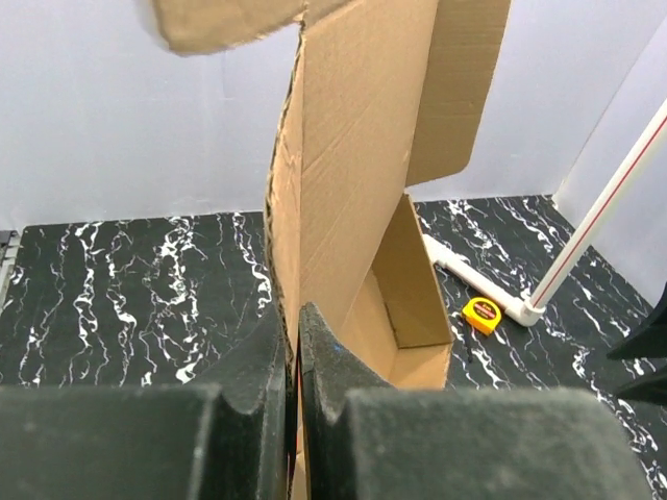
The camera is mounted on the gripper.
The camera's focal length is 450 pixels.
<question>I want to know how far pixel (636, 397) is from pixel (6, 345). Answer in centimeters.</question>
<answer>79.3</answer>
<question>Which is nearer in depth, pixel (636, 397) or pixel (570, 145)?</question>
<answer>pixel (636, 397)</answer>
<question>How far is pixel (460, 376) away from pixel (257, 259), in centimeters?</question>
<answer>38.0</answer>
